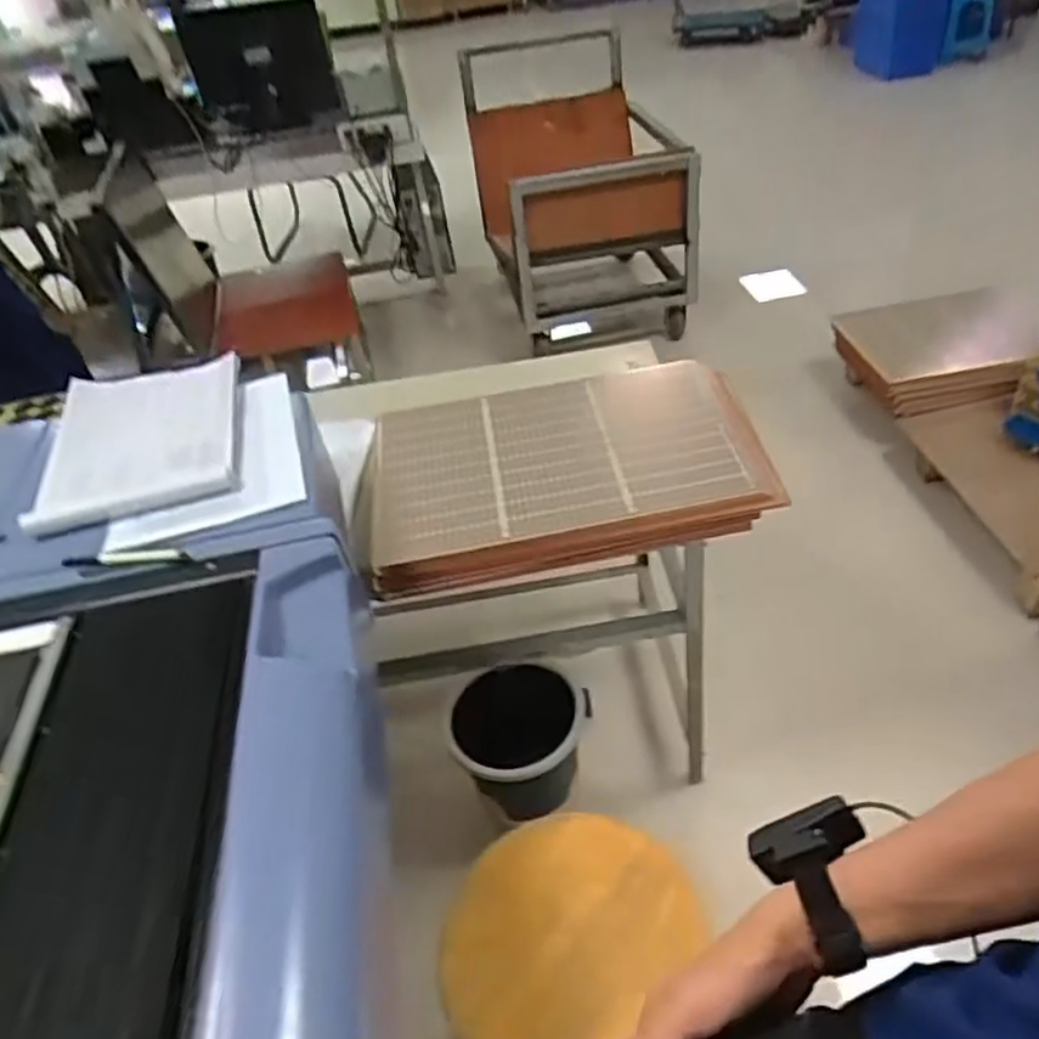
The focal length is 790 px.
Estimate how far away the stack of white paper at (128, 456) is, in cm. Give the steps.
Edges: (18, 517), (239, 476)
True size: about 27.0 cm
Apparent size = sqrt((239 - 18)^2 + (517 - 476)^2) = 225 px
Distance = focal length * true size / apparent size = 790 * 27.0 / 225 = 94.8 cm
